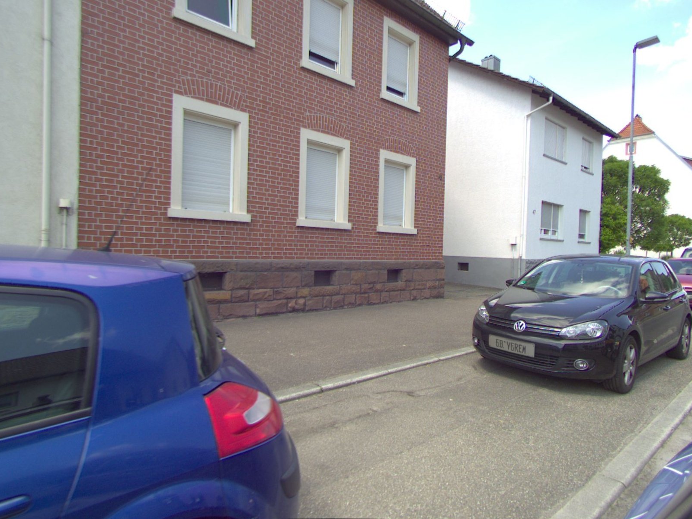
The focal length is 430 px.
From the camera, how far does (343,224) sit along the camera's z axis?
9071 millimetres

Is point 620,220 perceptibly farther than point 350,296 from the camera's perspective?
Yes

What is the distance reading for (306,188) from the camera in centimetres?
842

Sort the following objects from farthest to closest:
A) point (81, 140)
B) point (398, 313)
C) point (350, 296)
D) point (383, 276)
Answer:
point (383, 276), point (350, 296), point (398, 313), point (81, 140)

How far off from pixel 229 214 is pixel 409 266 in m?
5.03

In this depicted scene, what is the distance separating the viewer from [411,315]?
28.5ft

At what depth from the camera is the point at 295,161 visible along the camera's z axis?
8221 millimetres

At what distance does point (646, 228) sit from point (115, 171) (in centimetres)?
2479

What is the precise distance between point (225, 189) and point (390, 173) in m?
4.46

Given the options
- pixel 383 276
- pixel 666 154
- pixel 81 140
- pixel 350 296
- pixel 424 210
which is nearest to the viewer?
pixel 81 140

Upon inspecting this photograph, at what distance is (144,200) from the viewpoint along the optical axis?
632 centimetres

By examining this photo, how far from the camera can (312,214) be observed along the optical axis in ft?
28.8

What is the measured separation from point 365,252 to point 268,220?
264 centimetres

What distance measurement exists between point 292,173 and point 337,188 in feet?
4.45

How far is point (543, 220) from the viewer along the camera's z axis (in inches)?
642

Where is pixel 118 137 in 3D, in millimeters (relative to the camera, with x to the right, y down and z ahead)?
(-3274, -1685, 6050)

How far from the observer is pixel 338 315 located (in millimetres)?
8313

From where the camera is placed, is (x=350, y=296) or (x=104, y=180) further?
(x=350, y=296)

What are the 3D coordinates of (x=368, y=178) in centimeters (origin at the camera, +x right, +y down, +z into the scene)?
(50, -175, 969)

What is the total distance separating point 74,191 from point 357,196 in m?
5.42

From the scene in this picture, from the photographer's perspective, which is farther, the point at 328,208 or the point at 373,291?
the point at 373,291

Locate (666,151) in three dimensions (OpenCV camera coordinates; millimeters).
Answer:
(31182, -10147, 42692)

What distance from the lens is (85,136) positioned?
574cm
